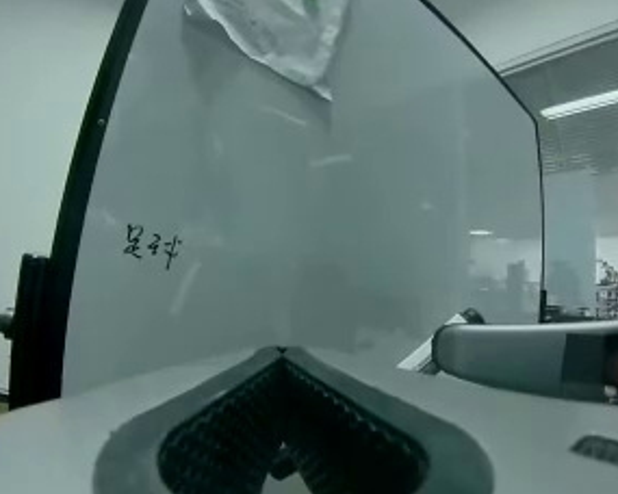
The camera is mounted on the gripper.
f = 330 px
> What depth does the camera see pixel (380, 206) at?
About 17.2 in.
> In terms of distance from the camera, by what margin does pixel (419, 46) exceed pixel (545, 378)?
About 15.4 in.
> Give the depth of pixel (92, 237) relative to the camera.
About 8.9 in.
> Find the distance between pixel (248, 24) and the camera.
About 11.7 in.
> Need depth of pixel (269, 213) from the camera.
About 12.9 in.
> Please tell me the depth of pixel (295, 206) as seen from the camera.
About 13.7 in.
